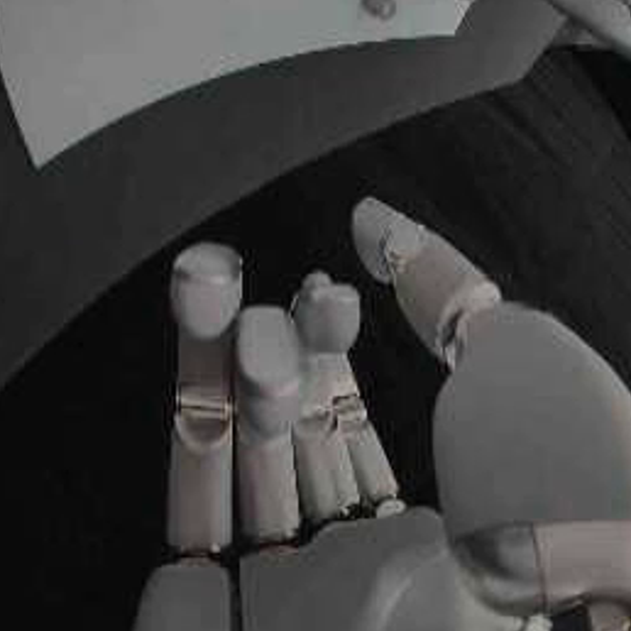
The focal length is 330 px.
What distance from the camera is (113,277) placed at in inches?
10.08

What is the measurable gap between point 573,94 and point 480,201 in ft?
2.375

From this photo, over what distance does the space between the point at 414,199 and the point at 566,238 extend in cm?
50.2

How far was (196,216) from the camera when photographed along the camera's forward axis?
0.284m

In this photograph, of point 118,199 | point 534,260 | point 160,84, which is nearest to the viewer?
point 160,84

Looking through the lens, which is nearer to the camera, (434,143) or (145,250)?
(145,250)

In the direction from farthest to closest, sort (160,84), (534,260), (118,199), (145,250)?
(534,260)
(145,250)
(118,199)
(160,84)

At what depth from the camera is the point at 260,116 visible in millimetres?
248

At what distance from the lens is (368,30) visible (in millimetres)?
222

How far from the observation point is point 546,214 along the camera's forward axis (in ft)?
2.557

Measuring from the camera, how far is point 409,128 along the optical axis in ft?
2.602

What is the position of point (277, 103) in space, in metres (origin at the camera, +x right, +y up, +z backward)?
(-0.036, 0.135, -0.250)

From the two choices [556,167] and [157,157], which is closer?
[157,157]

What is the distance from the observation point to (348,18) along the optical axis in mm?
204

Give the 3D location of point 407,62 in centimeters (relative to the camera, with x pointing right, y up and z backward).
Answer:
(8.4, 21.3, -29.7)

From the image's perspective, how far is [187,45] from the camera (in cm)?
15.8

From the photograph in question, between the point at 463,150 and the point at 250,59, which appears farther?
the point at 463,150

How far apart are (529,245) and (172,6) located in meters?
0.897

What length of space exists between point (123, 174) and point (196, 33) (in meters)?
0.091

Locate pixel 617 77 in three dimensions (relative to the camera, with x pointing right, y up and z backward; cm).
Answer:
(127.5, 90.1, -89.6)

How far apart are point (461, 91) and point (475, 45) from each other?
0.253ft

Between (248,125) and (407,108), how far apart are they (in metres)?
0.219

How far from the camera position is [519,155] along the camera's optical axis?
80.8 cm
